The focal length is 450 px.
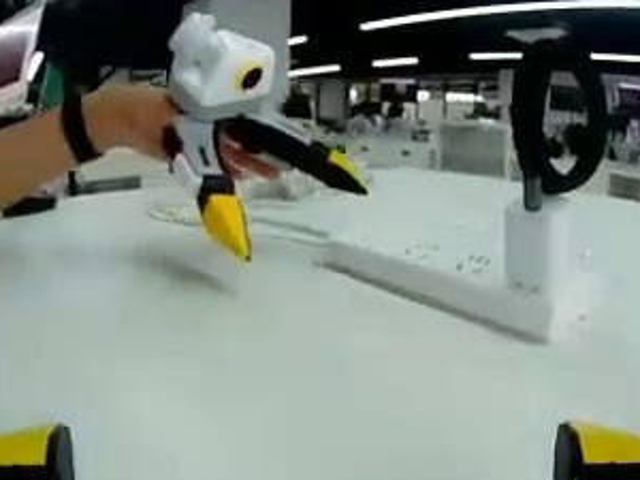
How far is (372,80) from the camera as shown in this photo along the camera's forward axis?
5393mm

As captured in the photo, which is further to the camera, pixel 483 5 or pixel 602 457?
pixel 483 5

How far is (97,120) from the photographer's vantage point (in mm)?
369

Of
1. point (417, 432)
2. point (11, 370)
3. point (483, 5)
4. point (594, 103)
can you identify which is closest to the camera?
point (417, 432)

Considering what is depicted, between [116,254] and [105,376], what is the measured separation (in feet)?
0.749

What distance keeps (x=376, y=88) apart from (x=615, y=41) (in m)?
3.125

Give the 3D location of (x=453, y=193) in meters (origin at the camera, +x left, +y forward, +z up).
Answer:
(-0.260, 0.853, 0.091)

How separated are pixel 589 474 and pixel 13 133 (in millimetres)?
481

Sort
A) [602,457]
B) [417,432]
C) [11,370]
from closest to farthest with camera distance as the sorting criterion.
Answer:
[602,457], [417,432], [11,370]

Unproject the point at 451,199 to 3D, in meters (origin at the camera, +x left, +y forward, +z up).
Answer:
(-0.229, 0.767, 0.071)

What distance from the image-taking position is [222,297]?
32.0cm

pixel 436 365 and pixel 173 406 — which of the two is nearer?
pixel 173 406

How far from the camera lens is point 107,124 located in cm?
37.1

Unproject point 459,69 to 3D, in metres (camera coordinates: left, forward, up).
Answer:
(-1.667, 4.950, 2.035)

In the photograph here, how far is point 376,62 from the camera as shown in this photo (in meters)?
5.303

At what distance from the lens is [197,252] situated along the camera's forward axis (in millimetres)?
428

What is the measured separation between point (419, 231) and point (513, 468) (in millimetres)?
235

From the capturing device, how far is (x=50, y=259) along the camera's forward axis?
39.0cm

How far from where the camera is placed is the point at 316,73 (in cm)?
560.3

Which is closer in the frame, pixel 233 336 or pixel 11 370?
pixel 11 370

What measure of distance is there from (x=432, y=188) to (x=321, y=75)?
16.784ft

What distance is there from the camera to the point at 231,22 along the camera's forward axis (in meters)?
4.499

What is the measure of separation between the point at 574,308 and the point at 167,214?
49.6 centimetres
